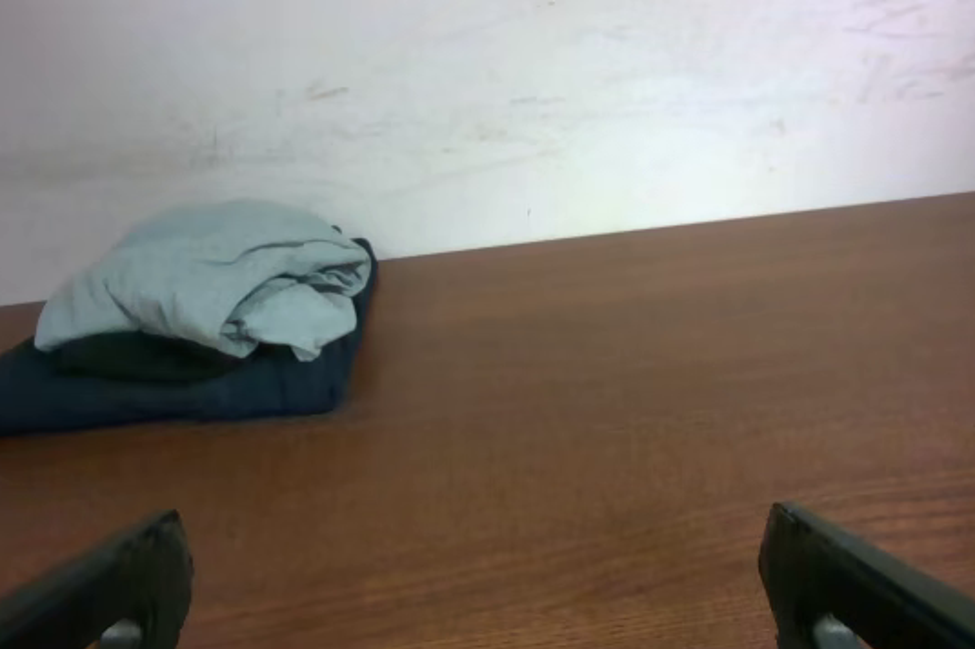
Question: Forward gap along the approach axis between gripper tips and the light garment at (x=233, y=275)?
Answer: ~29.6 centimetres

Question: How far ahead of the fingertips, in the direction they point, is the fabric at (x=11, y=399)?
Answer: ~25.4 centimetres

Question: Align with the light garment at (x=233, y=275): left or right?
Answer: left

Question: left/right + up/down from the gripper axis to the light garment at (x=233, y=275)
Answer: left by 16.4 centimetres / down by 6.8 centimetres

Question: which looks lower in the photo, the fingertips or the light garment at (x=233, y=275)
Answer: the fingertips

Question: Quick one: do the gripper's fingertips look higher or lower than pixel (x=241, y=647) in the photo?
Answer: higher

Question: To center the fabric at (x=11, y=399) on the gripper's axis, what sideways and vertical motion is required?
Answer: left by 31.0 centimetres / down by 14.0 centimetres

